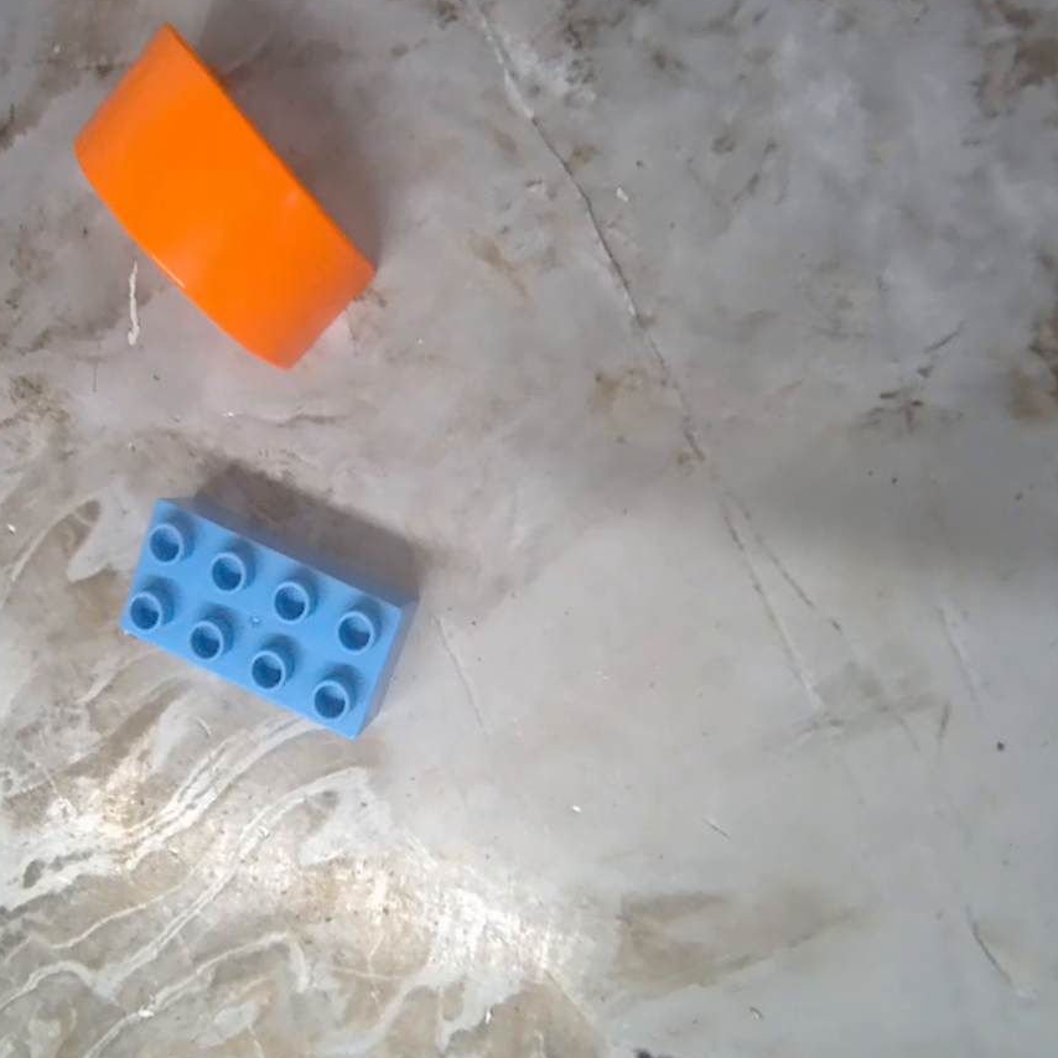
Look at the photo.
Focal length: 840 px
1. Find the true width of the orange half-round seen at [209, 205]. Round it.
Probably around 3 centimeters.
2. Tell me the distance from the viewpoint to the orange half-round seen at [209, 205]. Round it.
The camera is 17 centimeters from the orange half-round seen at [209, 205].
